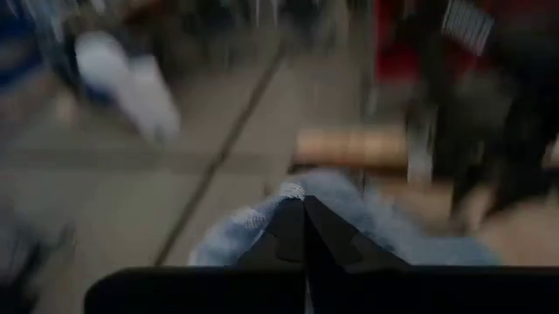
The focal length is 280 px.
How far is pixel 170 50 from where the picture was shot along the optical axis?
10.940 ft

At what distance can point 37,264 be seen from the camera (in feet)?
6.355

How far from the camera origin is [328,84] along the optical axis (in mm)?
2705

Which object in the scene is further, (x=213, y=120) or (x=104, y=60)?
(x=213, y=120)

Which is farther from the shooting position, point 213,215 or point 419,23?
point 213,215

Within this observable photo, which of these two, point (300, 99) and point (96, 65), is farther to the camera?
point (300, 99)

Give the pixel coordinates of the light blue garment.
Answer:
(261,216)

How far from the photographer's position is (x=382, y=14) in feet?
5.093

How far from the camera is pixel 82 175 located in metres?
2.660

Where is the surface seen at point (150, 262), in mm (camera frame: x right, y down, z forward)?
(-795, 622, 1706)

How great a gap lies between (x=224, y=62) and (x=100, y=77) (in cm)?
202.4

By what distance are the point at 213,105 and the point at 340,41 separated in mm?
1682

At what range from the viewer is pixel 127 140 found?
9.628 ft

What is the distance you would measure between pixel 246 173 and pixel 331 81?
130.5 cm

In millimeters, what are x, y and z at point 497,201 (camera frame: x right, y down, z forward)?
(309, 60, 400)

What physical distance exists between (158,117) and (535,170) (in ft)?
8.017

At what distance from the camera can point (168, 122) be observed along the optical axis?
95.83 inches

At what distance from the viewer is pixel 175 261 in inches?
65.53
